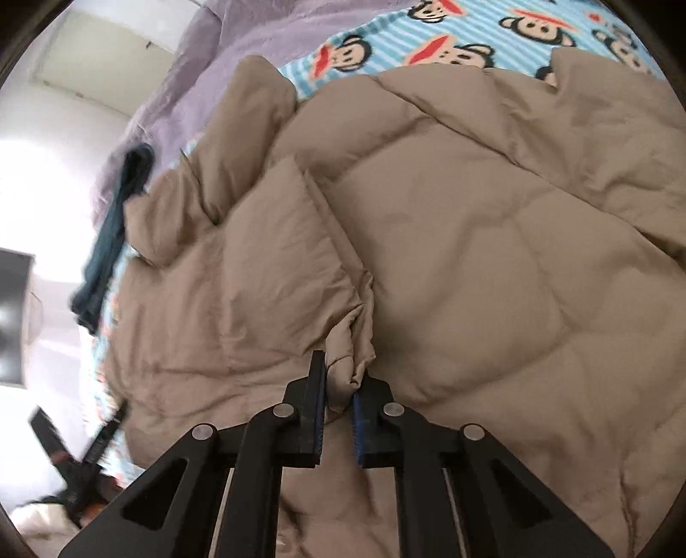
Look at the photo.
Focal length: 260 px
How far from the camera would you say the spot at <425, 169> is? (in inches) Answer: 4.5 in.
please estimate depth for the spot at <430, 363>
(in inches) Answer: 3.9 in.
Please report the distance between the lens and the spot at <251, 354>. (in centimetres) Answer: 13.6 cm.
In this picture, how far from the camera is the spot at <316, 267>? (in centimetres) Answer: 11.6 cm.
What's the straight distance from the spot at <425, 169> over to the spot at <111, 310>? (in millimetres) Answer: 560 mm.
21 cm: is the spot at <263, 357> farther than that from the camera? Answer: No.
